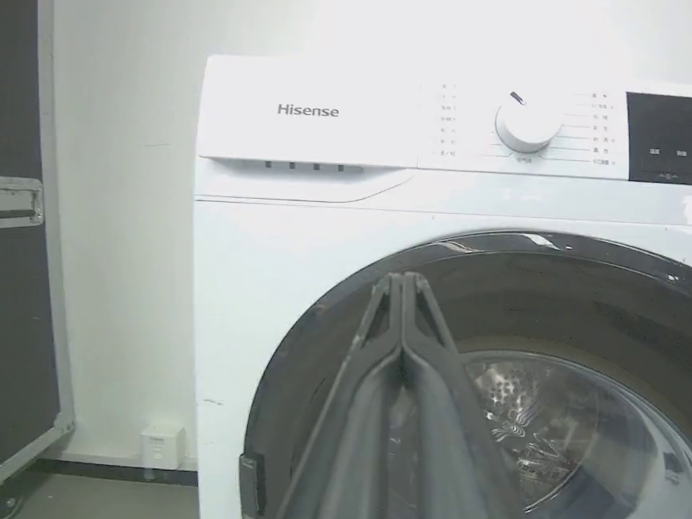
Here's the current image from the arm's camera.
Input: Tell me the distance from the viewpoint to the washing machine at pixel (282, 247).
Output: It's about 0.373 m away.
Input: Can you see whether the spot at (105, 280) or the spot at (279, 245) is farther from the camera?
Output: The spot at (105, 280) sits farther back.
Input: How far back from the lens is the spot at (201, 289)?
Output: About 0.388 m from the camera.
Input: camera to the spot at (70, 212) distance pls
Output: Somewhere near 0.985 m.
Input: Work out how far the spot at (205, 386) is from the camera's viewpoint.
Output: 0.396 m or so.
